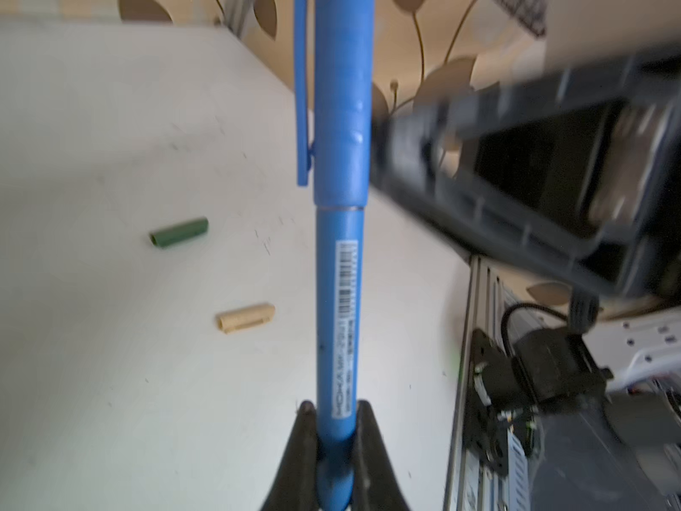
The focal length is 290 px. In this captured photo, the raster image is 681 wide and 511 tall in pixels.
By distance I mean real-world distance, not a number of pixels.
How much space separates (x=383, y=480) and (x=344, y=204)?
5.7cm

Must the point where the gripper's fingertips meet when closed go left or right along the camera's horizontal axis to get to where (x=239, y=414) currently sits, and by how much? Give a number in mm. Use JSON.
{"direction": "left", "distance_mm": 86}

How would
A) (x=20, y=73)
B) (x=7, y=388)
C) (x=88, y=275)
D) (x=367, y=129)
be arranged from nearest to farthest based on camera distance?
(x=367, y=129), (x=7, y=388), (x=88, y=275), (x=20, y=73)

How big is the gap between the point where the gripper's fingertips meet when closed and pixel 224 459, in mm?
188

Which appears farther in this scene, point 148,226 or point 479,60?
point 479,60

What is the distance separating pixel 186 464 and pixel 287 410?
0.088m

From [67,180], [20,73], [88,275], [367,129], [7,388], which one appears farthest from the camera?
[20,73]

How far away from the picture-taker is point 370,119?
0.232 ft

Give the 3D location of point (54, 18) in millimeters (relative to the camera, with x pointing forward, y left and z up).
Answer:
(365, 374, 289)

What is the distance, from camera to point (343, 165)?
0.199 feet

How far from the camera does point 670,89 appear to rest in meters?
0.072

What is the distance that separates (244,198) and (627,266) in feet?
1.201

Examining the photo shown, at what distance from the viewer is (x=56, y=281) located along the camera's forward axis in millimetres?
224

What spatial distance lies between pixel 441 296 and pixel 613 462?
0.416m

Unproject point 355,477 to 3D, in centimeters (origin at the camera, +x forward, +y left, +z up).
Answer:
(6.8, -0.3, -4.9)

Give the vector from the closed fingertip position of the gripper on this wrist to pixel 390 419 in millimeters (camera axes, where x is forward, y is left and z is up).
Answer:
(230, -58, -123)

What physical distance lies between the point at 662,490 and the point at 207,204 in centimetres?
93.3

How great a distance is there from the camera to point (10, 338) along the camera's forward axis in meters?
0.194

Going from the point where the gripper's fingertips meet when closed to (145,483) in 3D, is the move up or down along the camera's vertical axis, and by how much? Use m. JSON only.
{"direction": "down", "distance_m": 0.097}

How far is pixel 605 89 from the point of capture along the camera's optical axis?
73mm

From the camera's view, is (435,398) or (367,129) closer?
(367,129)

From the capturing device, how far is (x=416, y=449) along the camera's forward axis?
0.323 meters

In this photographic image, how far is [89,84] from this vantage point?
337 mm

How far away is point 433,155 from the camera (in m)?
0.074

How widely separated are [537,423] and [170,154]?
642mm

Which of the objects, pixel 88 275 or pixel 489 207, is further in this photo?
pixel 88 275

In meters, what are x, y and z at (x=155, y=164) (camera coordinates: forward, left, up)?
(0.328, 0.215, 0.100)
